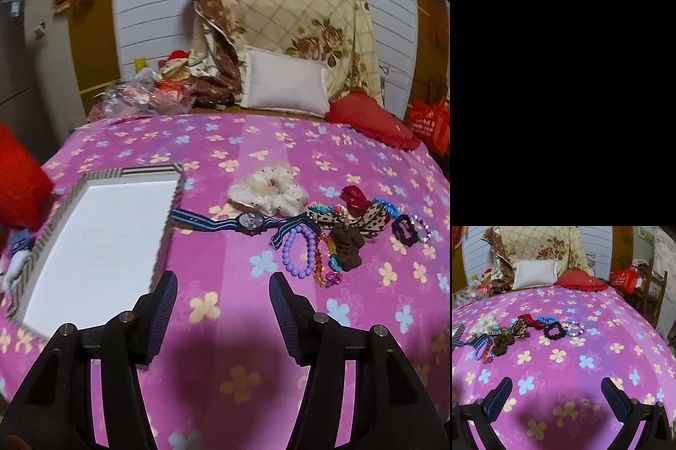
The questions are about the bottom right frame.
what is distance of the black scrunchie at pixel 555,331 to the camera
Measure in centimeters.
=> 32.5 cm or so.
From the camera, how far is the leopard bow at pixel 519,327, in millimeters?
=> The leopard bow at pixel 519,327 sits about 284 mm away.
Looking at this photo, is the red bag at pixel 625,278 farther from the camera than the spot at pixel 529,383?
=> Yes
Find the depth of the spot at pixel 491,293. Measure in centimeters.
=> Roughly 75.7 cm from the viewpoint.
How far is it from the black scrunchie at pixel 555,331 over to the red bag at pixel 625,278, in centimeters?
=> Approximately 108.9 cm.
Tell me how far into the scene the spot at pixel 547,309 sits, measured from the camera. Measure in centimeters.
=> I'd estimate 43.2 cm.
